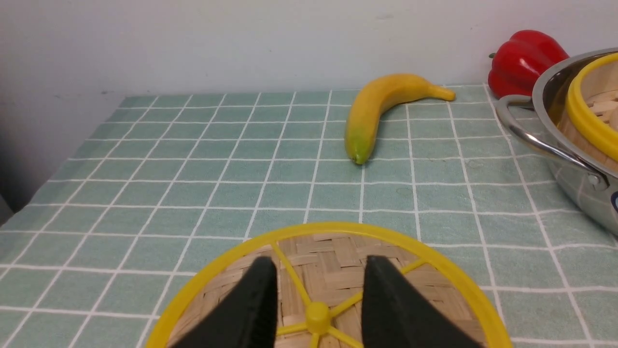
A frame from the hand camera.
Between the spot at x=0, y=198 and the spot at x=276, y=162, the one closer to the camera is the spot at x=276, y=162.
The distance from the camera to the spot at x=265, y=117 is 19 in.
The spot at x=279, y=46 is farther from the camera than the spot at x=155, y=192 by 4 in.
The picture puts the spot at x=468, y=20 at a depth of 18 in.
The spot at x=568, y=80 is at a depth of 15 in.
Taking depth into account, the spot at x=468, y=20 and the spot at x=568, y=80 are 5 in apart.
distance from the spot at x=155, y=192 to the spot at x=0, y=198 is roughly 16 in
